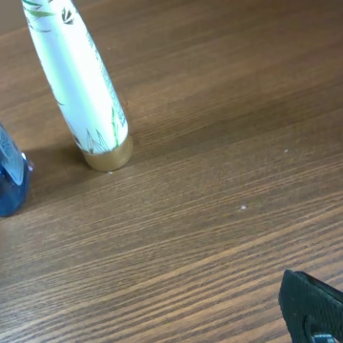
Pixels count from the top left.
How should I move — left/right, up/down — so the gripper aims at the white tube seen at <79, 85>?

left 4.3 cm and up 3.5 cm

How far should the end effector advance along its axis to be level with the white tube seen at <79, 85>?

approx. 14.7 cm

